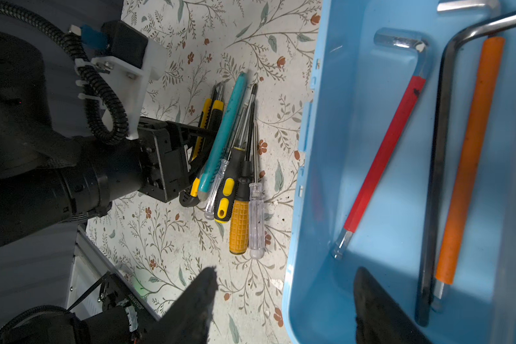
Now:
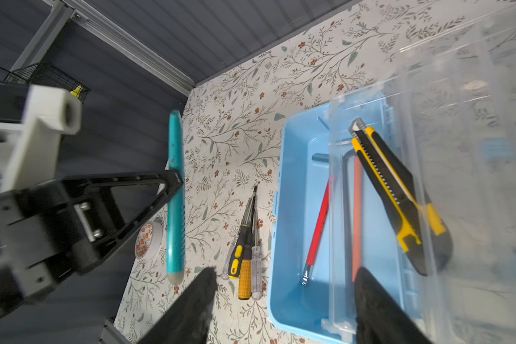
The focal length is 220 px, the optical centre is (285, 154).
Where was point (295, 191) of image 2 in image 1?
[339, 103]
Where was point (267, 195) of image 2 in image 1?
[277, 102]
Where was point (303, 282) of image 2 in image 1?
[335, 255]
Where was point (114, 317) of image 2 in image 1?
[85, 225]
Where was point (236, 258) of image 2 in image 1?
[226, 196]
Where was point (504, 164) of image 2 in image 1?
out of view
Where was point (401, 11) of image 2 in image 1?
out of view
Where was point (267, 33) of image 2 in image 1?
out of view
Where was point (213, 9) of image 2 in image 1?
out of view
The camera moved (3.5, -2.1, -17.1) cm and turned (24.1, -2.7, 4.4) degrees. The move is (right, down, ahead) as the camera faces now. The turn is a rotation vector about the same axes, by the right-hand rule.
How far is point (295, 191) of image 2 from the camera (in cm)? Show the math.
Match in image 1: (339, 103)
Lens distortion: small
With the camera's turn undone = (339, 103) rotated by (-24.1, 2.7, -4.4) degrees = (349, 192)
Disparity in x = 349 - 295 = 54 px
Pixels from centre = 349 - 285 = 64 px
Depth = (focal length * move right - pixels from centre * move ahead) / disparity = (220 * 3.5 - 64 * (-17.1)) / 54 = (770 - (-1094.4)) / 54 = 1864.4 / 54 = 34.5 cm
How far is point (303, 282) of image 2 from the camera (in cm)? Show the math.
Match in image 1: (335, 255)
Lens distortion: small, but non-square pixels can throw off triangulation
Depth by eye: about 31.1 cm
